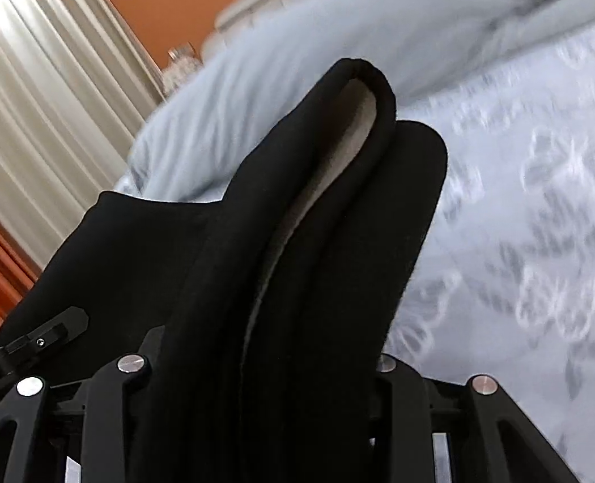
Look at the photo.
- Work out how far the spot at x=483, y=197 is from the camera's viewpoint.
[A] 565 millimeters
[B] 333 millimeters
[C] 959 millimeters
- B
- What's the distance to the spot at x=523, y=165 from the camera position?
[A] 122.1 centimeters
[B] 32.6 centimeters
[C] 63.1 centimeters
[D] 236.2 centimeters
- B
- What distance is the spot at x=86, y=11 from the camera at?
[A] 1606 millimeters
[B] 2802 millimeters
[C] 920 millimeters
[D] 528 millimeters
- A
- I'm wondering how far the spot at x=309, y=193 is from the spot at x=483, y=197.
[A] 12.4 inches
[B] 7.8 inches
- A
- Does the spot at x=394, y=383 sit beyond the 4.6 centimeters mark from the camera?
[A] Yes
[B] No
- A
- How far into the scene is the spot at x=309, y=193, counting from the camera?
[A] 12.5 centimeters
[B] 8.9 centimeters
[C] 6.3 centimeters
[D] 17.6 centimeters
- B
